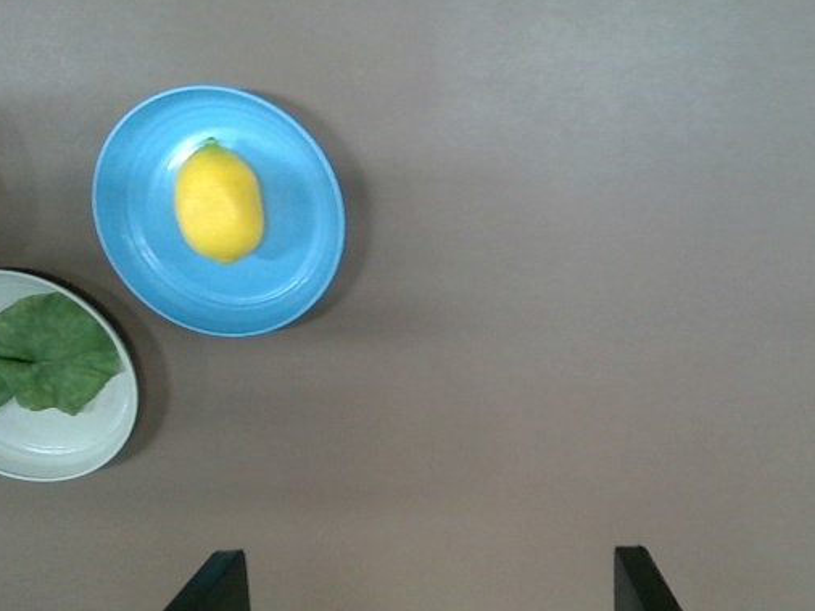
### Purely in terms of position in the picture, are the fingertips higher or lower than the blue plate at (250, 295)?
In the picture, the fingertips appear lower than the blue plate at (250, 295).

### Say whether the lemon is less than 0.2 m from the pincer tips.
no

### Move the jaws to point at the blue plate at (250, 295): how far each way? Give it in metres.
The sideways and vertical offset from the gripper's axis to the blue plate is 0.175 m to the left and 0.046 m up.

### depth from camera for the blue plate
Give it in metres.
The camera depth at the blue plate is 0.526 m.

